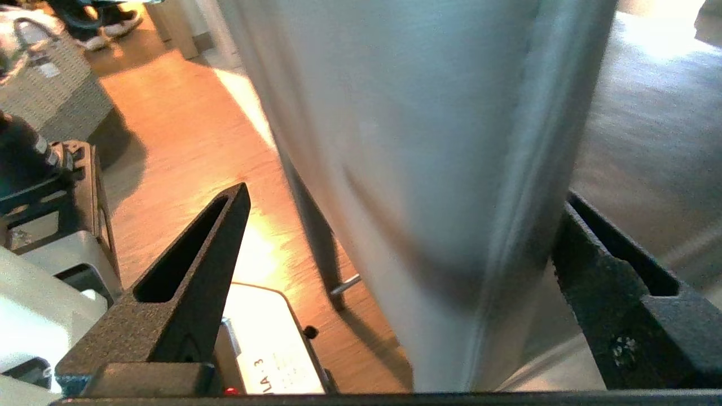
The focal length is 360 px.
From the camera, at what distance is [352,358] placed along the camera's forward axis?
735 mm

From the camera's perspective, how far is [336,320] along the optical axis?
79.2 cm

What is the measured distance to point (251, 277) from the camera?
2.928 ft

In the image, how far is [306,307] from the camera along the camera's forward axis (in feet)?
2.689

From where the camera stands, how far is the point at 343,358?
2.422 feet

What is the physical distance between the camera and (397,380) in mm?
698

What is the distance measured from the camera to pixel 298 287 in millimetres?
854
